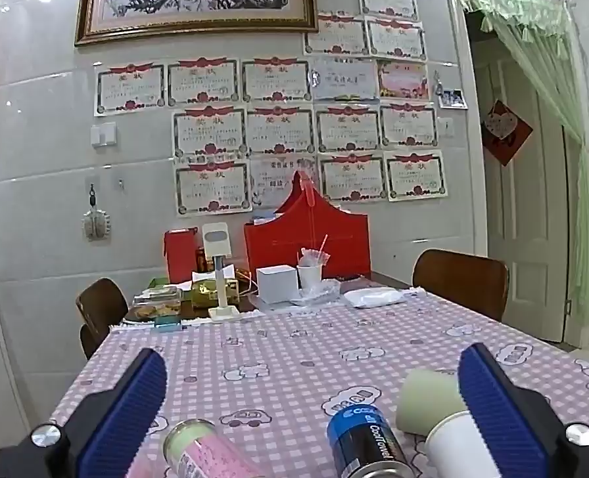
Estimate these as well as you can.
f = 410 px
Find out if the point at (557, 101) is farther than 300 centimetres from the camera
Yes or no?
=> no
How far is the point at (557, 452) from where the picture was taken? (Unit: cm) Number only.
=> 6.8
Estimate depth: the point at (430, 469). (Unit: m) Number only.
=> 0.356
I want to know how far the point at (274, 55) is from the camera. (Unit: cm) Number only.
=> 147.0
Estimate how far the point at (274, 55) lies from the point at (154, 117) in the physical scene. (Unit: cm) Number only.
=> 52.0
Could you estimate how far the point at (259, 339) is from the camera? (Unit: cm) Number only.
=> 82.2
